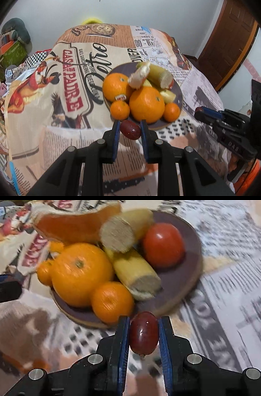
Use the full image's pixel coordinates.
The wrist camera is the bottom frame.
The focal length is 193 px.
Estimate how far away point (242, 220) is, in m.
0.29
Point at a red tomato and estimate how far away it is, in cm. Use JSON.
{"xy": [164, 246], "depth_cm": 19.8}
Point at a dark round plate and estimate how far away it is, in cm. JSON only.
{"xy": [191, 244], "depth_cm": 22.3}
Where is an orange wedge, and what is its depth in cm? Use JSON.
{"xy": [79, 225], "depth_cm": 19.0}
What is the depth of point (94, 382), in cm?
7.0
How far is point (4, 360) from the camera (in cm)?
16.9
